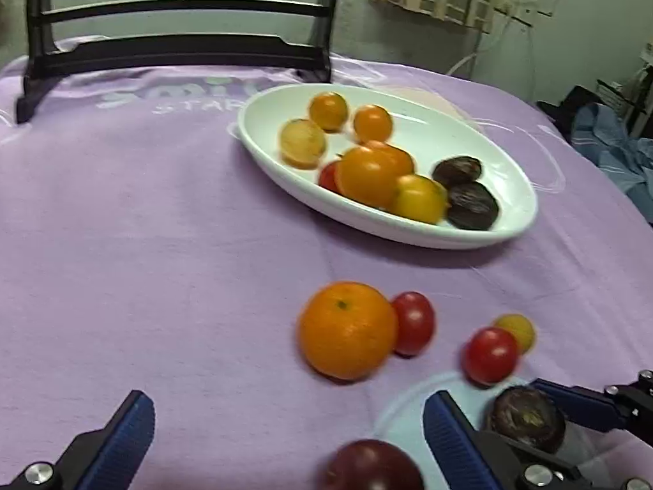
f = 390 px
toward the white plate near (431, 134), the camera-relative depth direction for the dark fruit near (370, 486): farther
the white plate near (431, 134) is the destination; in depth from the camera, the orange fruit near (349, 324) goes farther
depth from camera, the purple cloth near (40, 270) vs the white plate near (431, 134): closer
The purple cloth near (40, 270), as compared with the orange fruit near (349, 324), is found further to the left in the image.
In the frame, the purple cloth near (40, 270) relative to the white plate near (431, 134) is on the left.
